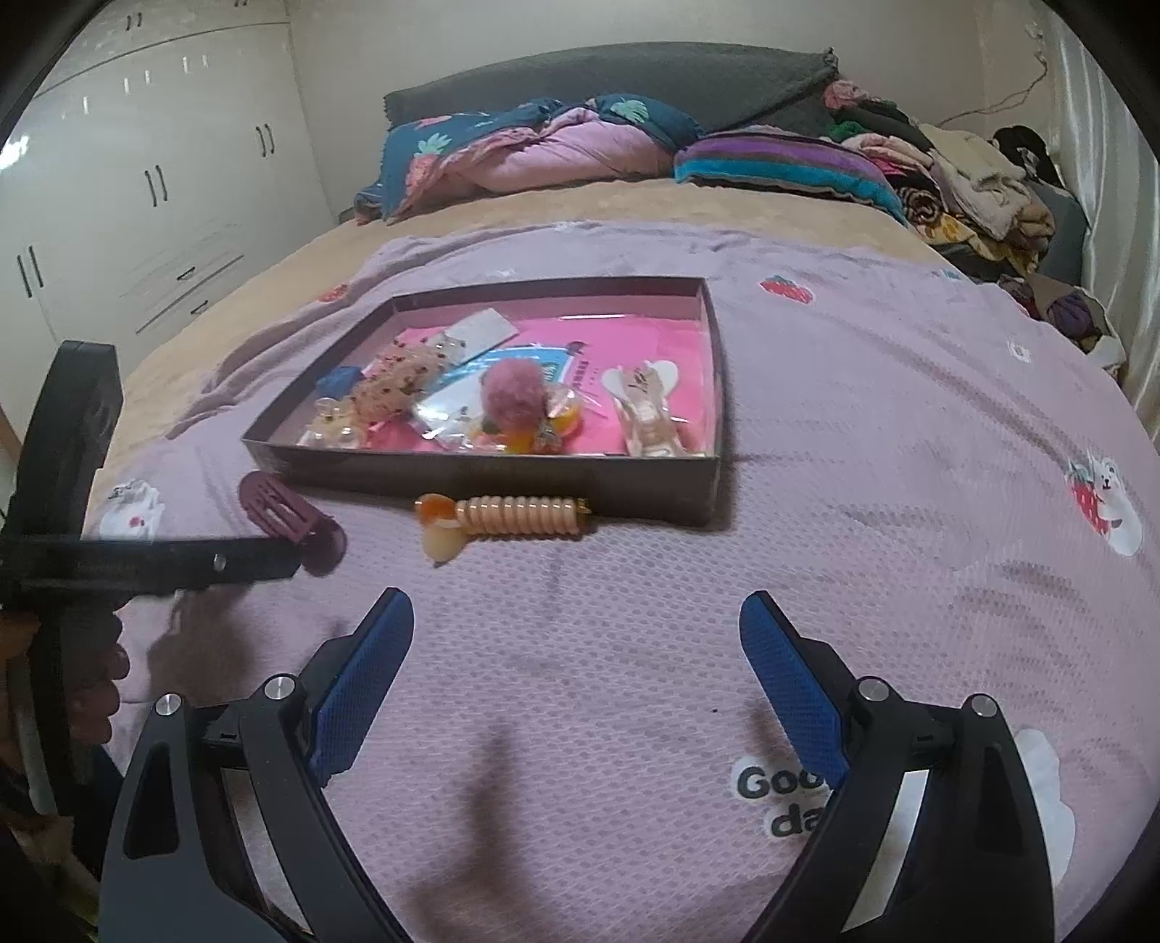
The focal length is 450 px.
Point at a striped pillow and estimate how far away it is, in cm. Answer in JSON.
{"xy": [759, 155], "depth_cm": 83.4}
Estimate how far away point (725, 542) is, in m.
0.19
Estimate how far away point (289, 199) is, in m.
1.87
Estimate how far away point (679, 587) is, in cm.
17.6
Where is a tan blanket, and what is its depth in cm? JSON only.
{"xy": [235, 315], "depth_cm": 73.9}
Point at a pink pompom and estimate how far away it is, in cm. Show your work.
Position in the image: (513, 384)
Opposite edges: (513, 358), (513, 431)
Span in the image = 431 - 358 = 73 px
True span ≈ 3.8 cm
Depth = focal length * true span / span in the image = 450 * 3.8 / 73 = 23.4 cm
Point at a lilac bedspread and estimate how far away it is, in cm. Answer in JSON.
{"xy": [541, 784], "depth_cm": 12.7}
